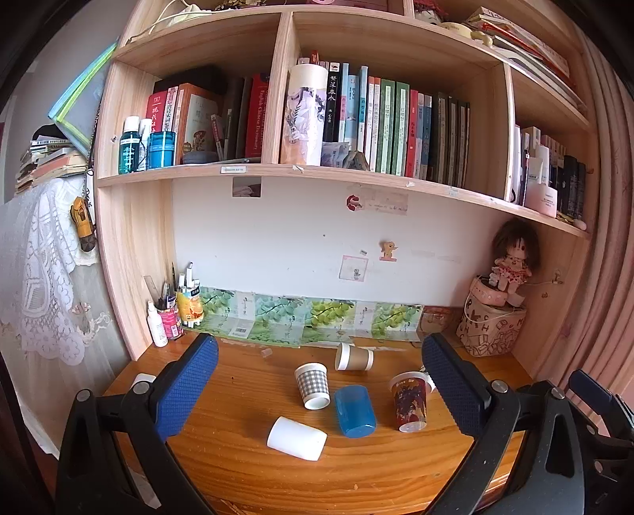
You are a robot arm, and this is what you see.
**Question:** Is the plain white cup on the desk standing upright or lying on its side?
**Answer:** The plain white cup is lying on its side.

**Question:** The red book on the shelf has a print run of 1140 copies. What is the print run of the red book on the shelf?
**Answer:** The red book's print run is 1140 copies.

**Question:** What's the distance from my viewpoint to the doll at (512, 269)? [cm] Digits only.
**Answer:** 55.0

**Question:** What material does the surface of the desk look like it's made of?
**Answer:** Wood

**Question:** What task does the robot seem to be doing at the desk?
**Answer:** Picking up or sorting cups

